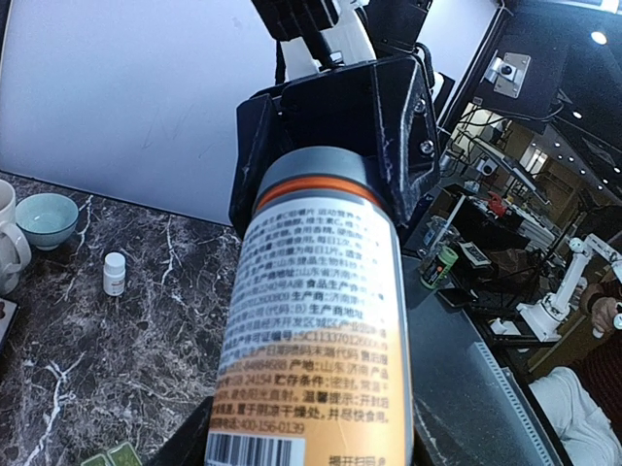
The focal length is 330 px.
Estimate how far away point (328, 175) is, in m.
0.103
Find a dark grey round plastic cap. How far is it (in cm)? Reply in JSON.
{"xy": [321, 160], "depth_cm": 10.8}
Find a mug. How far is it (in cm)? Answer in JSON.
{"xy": [16, 256], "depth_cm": 30.7}
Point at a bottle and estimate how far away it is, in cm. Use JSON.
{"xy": [115, 261], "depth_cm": 40.3}
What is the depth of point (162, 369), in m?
0.370
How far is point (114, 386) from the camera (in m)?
0.318
